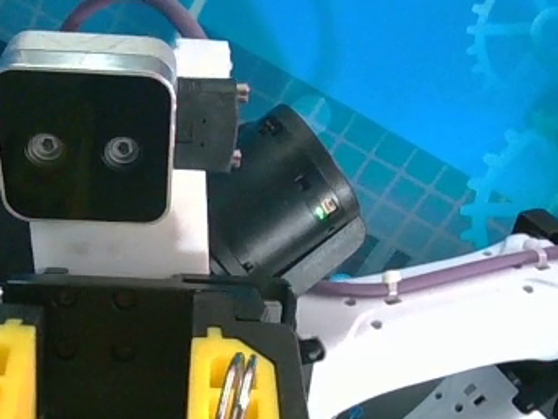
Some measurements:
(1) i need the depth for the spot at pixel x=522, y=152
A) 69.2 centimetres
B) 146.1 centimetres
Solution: A)
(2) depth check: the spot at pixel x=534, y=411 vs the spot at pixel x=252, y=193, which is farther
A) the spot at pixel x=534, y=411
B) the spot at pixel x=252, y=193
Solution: A)
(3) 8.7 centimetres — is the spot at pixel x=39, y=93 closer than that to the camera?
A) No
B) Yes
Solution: A)
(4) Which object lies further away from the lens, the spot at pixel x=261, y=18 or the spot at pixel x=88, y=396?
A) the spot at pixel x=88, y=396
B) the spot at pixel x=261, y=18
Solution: B)
